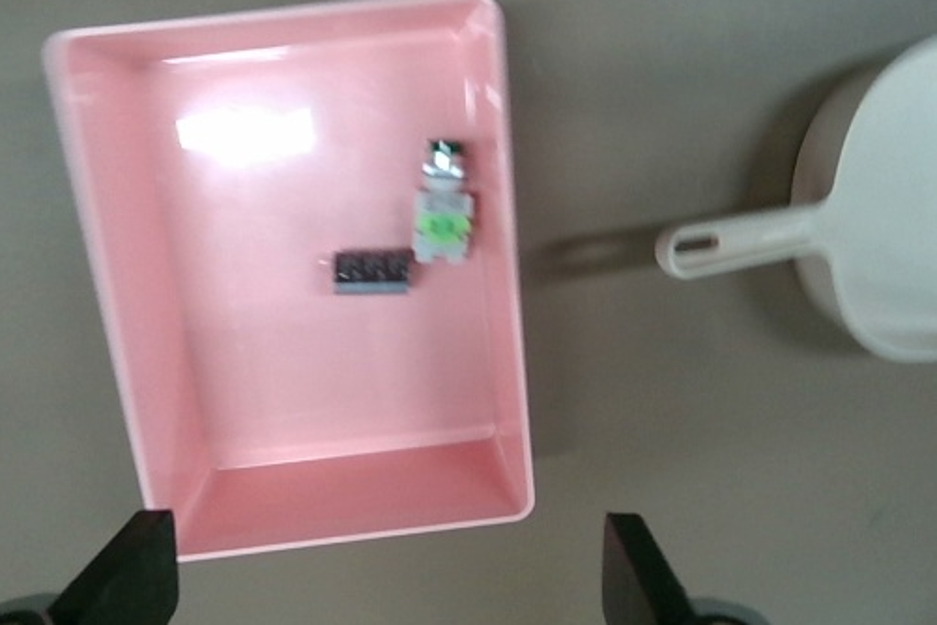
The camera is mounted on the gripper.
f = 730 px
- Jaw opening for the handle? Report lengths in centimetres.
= 3.5
